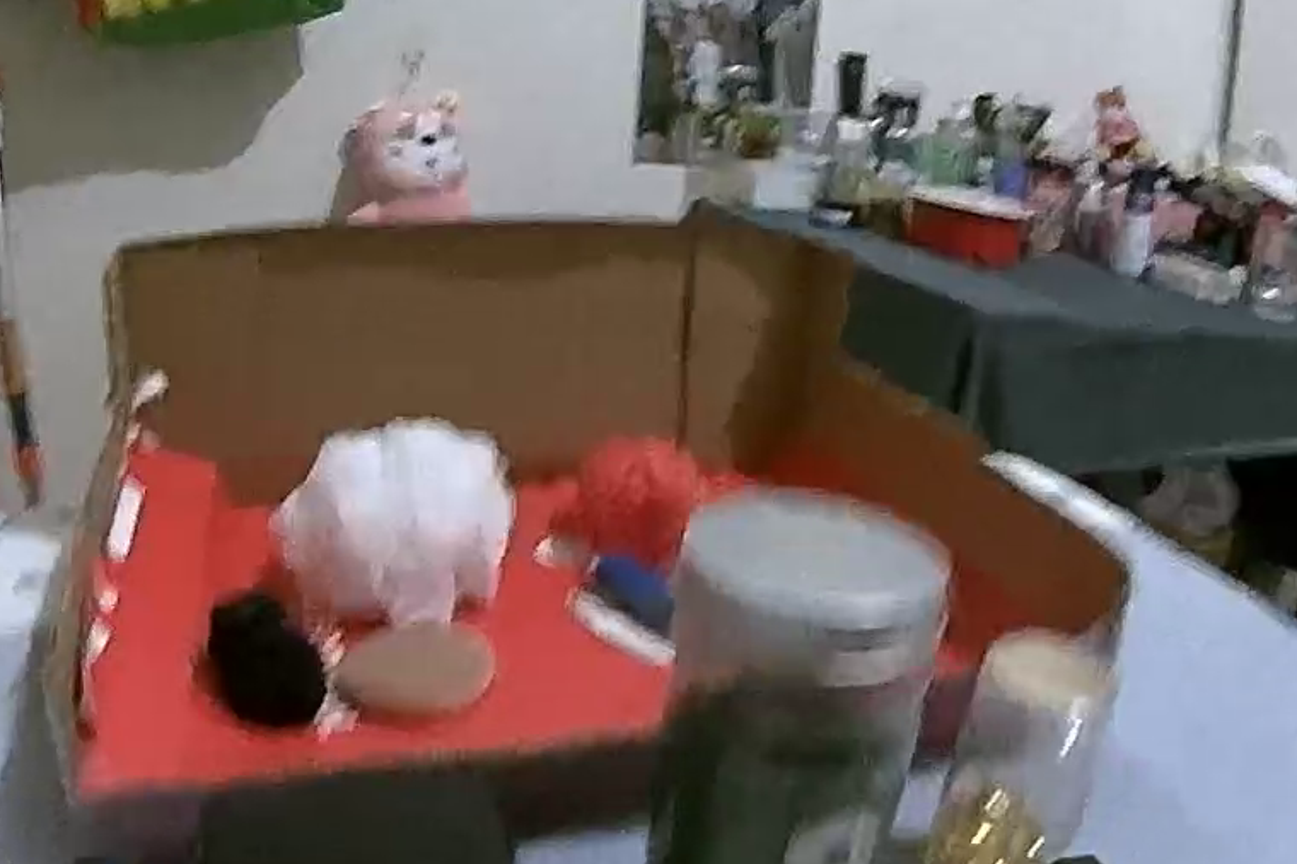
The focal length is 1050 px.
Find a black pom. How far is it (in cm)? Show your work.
Position in the image: (263, 665)
Edges: (265, 589), (265, 729)
Span in the image = 729 - 589 = 140 px
Physical span ≈ 4.7 cm
Distance = focal length · physical span / span in the image = 1050 · 4.7 / 140 = 35.2 cm
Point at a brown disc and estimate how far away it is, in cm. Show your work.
Position in the image: (417, 673)
Edges: (334, 687), (493, 656)
Span in the image = √((493 - 334)² + (687 - 656)²) = 162 px
Physical span ≈ 5.8 cm
Distance = focal length · physical span / span in the image = 1050 · 5.8 / 162 = 37.6 cm
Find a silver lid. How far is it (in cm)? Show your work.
Position in the image: (814, 555)
Edges: (686, 535), (946, 591)
Span in the image = √((946 - 686)² + (591 - 535)²) = 266 px
Physical span ≈ 5.4 cm
Distance = focal length · physical span / span in the image = 1050 · 5.4 / 266 = 21.3 cm
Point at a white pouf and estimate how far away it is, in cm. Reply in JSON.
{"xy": [391, 519], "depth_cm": 39.0}
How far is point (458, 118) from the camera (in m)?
1.354
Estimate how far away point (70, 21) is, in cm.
111.3
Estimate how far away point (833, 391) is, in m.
0.536
